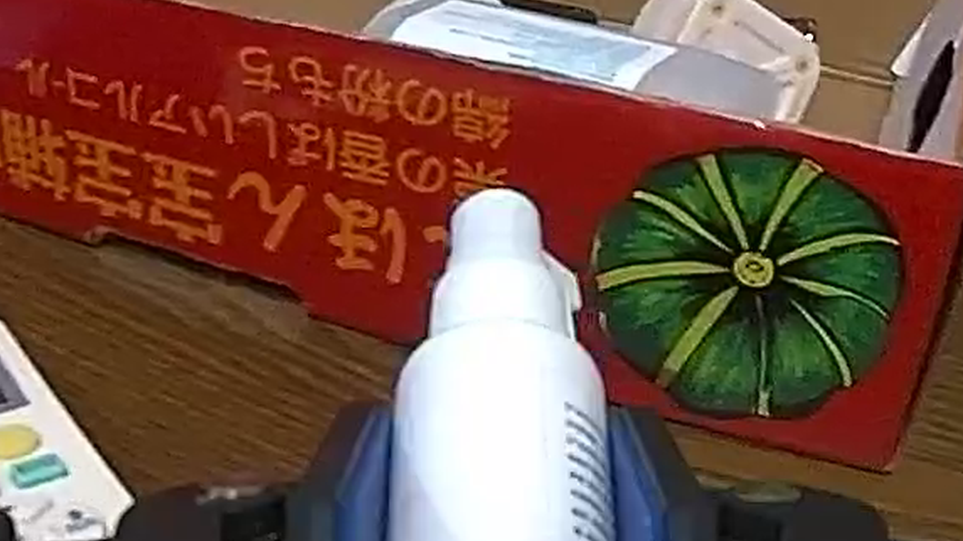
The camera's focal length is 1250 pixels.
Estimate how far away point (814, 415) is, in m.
0.23
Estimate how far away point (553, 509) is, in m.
0.12
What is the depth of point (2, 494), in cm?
18.3
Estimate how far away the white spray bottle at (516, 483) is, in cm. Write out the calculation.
Real span ≈ 2.3 cm
Edge pixels: (388, 483), (615, 483)
Span in the image = 615 − 388 = 227 px
Depth = focal length × real span / span in the image = 1250 × 2.3 / 227 = 12.7 cm
